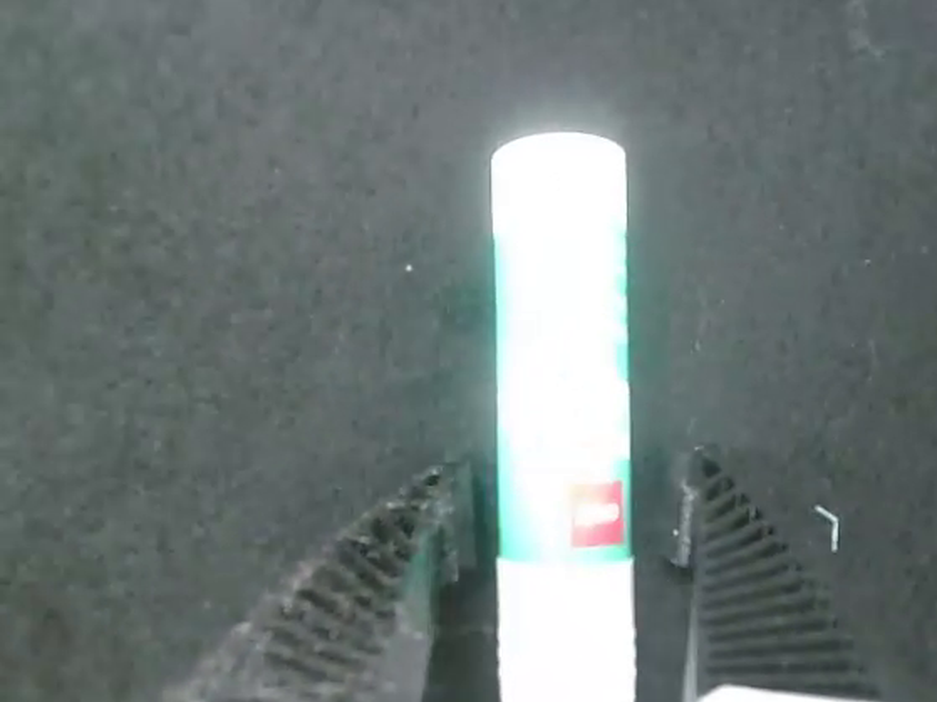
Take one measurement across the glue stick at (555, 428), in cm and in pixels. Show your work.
Actual span: about 2.1 cm
Edges: (496, 430), (628, 427)
Span in pixels = sqrt((628 - 496)^2 + (430 - 427)^2) = 132 px
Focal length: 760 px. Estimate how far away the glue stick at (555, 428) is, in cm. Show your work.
Distance = focal length * actual span / span in pixels = 760 * 2.1 / 132 = 12.1 cm
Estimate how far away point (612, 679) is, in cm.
11.4
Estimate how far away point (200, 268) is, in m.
0.123
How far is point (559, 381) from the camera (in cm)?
11.4
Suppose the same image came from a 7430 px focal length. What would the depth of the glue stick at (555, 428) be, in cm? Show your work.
Distance = focal length * actual span / span in pixels = 7430 * 2.1 / 132 = 118.2 cm
